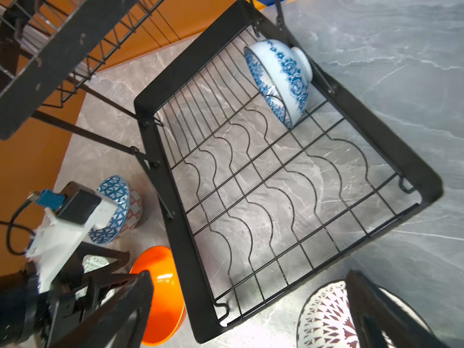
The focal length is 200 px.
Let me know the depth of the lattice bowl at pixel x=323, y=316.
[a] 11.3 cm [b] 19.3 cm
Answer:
b
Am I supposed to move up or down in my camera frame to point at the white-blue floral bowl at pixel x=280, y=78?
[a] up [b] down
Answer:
a
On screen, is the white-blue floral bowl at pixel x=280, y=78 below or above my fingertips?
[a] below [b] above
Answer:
b
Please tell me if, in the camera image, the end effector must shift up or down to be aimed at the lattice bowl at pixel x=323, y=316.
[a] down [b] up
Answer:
a
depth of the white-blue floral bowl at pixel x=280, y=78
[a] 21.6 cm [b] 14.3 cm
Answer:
a
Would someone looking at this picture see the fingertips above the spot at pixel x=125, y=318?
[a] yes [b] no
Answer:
a
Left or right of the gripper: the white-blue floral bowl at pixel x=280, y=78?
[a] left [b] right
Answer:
b
